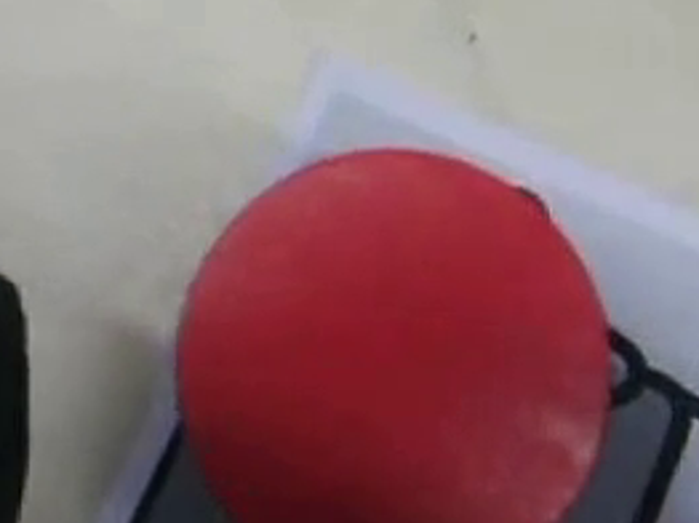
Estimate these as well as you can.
How far away does the point at (46, 438) sit from the point where this was shot? Measure in millimeters. Answer: 158 mm.
Does the point at (134, 78) lie beyond 100 mm of the camera? Answer: Yes.
depth from camera for the point at (81, 20)
Measure in millimeters. Answer: 162 mm.
Could you check which is nearer to the camera, the point at (388, 401) or the point at (678, 380)? Answer: The point at (388, 401).
Let me know the depth of the point at (446, 521). Measure in millimeters. Answer: 104 mm.
